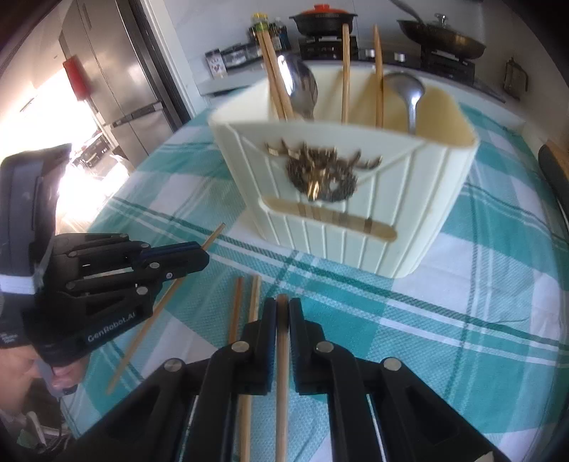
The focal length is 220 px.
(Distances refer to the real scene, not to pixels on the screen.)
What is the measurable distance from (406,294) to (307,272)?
0.087 meters

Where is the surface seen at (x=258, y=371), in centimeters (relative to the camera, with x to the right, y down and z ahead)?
(-0.7, 4.2, 6.4)

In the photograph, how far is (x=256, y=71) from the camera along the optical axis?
1.615 feet

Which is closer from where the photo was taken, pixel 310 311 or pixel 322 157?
pixel 322 157

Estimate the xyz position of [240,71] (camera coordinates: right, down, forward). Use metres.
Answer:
(-0.133, -0.573, 0.542)

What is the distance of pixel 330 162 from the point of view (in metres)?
0.098

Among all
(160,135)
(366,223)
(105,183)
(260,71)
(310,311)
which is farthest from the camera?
(105,183)

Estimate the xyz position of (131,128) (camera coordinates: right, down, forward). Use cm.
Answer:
(-85.3, -67.2, 89.6)

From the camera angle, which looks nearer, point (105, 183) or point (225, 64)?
point (225, 64)

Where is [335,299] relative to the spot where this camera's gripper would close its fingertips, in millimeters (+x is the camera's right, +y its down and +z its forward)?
(42, 6, 36)

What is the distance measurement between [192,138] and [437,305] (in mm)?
498

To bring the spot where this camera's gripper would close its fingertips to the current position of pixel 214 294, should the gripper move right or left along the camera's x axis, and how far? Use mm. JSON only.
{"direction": "left", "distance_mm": 62}

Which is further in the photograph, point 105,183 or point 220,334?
point 105,183

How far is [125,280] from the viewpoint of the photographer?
10.6 centimetres

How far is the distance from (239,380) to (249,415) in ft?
0.340

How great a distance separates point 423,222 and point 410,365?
0.105 m

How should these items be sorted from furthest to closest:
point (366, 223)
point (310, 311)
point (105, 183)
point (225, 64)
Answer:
1. point (105, 183)
2. point (225, 64)
3. point (310, 311)
4. point (366, 223)

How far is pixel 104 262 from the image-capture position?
122 millimetres

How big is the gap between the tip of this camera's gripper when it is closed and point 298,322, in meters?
0.039

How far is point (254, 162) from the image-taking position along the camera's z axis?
0.124m

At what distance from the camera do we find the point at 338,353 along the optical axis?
2.63 inches

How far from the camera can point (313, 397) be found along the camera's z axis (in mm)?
128

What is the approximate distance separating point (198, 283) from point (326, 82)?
0.228 meters

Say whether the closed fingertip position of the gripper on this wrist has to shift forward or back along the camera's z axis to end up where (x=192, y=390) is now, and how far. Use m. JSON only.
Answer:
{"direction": "back", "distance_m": 0.072}

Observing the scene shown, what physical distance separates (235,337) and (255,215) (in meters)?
0.102

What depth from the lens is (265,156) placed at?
11.5 cm

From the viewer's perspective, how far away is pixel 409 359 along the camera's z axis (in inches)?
4.96
